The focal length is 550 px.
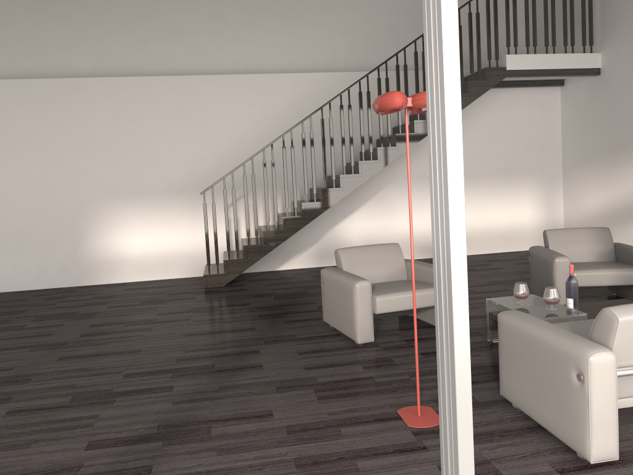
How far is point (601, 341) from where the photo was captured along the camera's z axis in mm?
2528

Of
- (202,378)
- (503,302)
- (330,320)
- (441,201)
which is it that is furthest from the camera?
(330,320)

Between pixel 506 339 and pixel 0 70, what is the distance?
28.5 feet

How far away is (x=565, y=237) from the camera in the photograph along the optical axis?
222 inches

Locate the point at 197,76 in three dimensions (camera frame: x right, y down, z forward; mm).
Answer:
(-1764, -2072, 8118)

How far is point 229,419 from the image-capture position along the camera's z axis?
10.4 feet

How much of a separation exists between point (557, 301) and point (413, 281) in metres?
1.45

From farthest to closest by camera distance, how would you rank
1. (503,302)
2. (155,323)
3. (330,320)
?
(155,323) > (330,320) > (503,302)

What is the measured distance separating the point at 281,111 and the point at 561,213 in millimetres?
4979

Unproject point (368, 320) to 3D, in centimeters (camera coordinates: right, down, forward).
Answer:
(41, 84, 440)

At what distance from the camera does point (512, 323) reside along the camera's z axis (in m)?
3.03

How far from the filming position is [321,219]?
28.0ft

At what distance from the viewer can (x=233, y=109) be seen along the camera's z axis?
27.0 ft

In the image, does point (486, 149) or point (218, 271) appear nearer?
point (218, 271)

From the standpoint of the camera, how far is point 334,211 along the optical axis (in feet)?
28.1

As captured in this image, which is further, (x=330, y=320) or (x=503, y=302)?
(x=330, y=320)

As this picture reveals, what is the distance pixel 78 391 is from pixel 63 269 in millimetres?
4690

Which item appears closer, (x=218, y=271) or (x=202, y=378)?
(x=202, y=378)

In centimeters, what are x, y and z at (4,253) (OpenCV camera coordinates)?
(-445, 53, 781)

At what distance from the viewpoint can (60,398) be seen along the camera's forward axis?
364 centimetres

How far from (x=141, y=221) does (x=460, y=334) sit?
7.02 m

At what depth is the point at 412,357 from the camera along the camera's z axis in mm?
4095

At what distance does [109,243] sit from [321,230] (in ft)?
10.4
